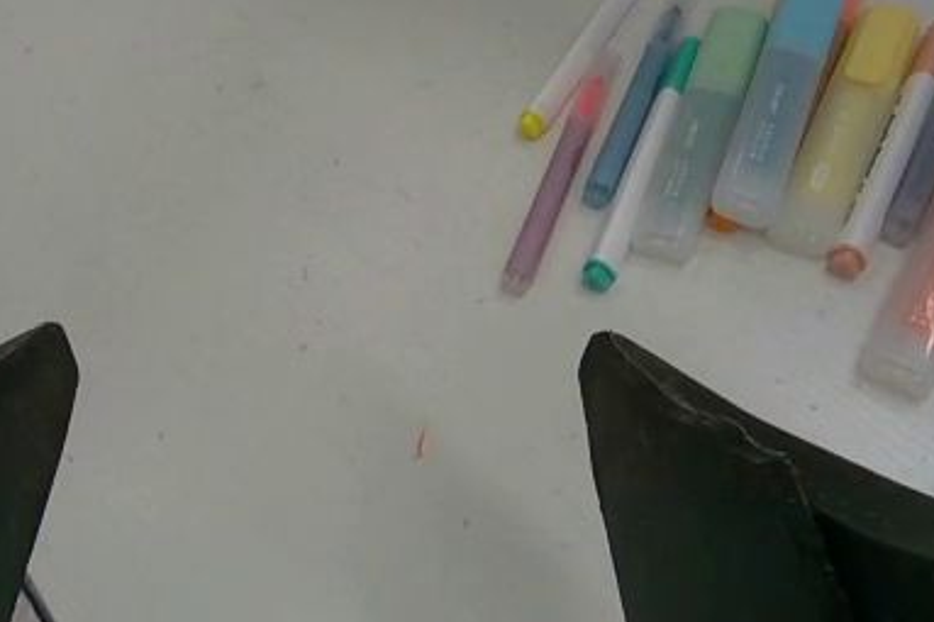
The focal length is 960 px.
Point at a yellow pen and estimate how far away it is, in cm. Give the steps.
Pixel: (862, 96)
Opposite edges: (816, 117), (876, 143)
Size in pixels = √((876 − 816)² + (143 − 117)²) = 65 px
True size ≈ 2.4 cm
Depth = focal length × true size / size in pixels = 960 × 2.4 / 65 = 35.4 cm
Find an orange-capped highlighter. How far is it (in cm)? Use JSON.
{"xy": [932, 303], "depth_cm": 31.8}
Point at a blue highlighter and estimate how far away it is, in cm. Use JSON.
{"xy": [623, 135], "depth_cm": 38.7}
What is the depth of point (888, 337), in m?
0.324
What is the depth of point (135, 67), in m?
0.489
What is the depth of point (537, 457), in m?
0.336
